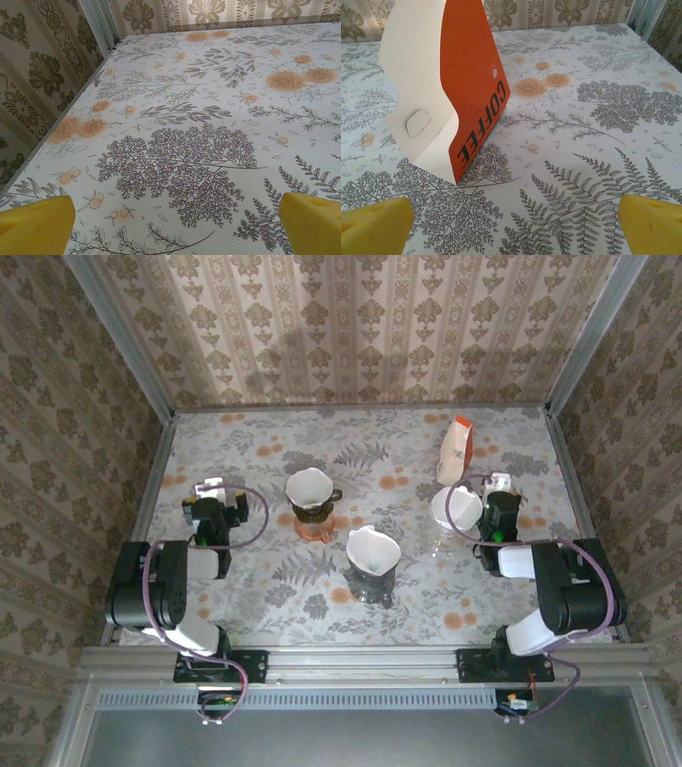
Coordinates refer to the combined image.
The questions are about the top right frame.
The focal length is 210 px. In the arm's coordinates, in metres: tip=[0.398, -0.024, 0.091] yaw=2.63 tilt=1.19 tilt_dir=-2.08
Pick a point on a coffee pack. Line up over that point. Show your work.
Coffee pack: at (474, 80)
Where the gripper would land: (518, 248)
Offset right in the image ≈ -0.031 m
Offset up in the image ≈ 0.106 m
Image right, in the arm's axes = (cos(yaw), sin(yaw)) = (cos(2.63), sin(2.63)) = (-0.872, 0.490)
Image up, in the arm's axes = (-sin(yaw), cos(yaw)) = (-0.490, -0.872)
Move = offset right × image right + offset up × image up = -0.031 × (-0.872, 0.490) + 0.106 × (-0.490, -0.872) = (-0.025, -0.108) m
New position = tip + move = (0.398, -0.024) + (-0.025, -0.108) = (0.373, -0.132) m
Distance to move = √((-0.025)² + (-0.108)²) = 0.111 m
Lined up before moving (within 0.02 m)? 0.111 ≥ 0.02, so no
